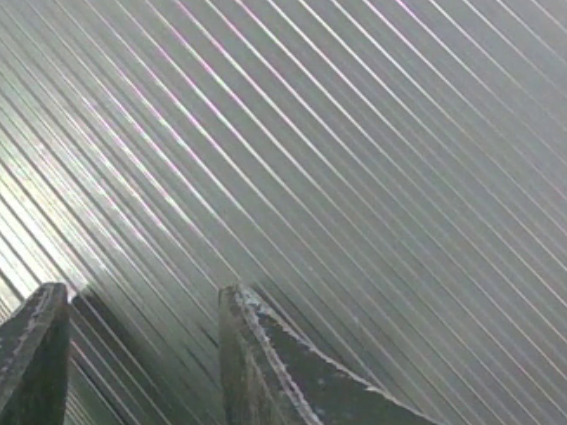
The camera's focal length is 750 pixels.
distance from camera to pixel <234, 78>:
15.9cm
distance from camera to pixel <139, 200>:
15.4cm
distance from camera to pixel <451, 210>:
15.8cm
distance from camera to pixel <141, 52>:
15.9cm
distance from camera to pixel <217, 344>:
15.0cm
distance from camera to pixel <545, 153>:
16.0cm
